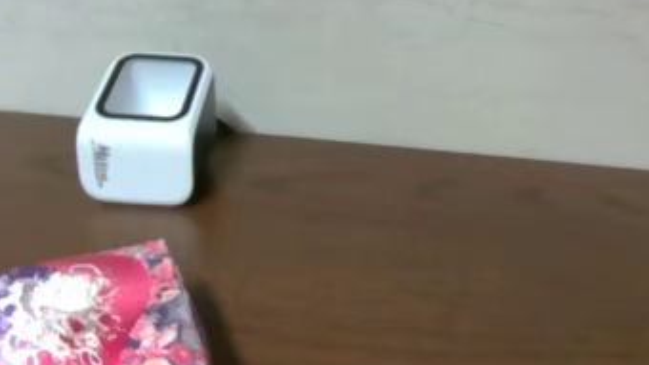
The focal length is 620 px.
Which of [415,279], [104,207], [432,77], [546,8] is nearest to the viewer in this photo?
[415,279]

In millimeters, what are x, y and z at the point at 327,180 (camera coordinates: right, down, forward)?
(4, -1, 548)

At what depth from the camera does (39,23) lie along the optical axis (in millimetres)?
628

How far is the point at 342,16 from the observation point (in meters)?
0.58

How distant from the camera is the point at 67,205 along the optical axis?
49.7 centimetres

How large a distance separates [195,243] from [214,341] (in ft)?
0.36

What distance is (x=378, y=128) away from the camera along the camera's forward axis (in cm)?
61.9

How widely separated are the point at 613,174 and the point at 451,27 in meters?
0.21

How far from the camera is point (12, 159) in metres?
0.57

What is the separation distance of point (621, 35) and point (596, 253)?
213 millimetres

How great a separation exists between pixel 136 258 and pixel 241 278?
0.10m

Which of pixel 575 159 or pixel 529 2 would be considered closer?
pixel 529 2

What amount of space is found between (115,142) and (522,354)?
1.066ft

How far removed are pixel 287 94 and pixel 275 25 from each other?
0.07 meters

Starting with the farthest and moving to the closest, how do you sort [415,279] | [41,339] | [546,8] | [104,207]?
[546,8], [104,207], [415,279], [41,339]

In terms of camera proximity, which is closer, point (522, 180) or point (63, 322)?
point (63, 322)

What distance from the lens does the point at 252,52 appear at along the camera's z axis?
0.61 m

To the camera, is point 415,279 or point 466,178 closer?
point 415,279

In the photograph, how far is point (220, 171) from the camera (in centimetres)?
56.1

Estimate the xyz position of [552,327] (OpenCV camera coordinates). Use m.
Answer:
(0.143, 0.091, 0.372)

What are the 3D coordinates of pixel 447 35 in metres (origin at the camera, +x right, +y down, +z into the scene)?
(0.113, -0.133, 0.569)

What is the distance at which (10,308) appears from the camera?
28.4 cm

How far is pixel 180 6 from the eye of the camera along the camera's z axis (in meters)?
0.60
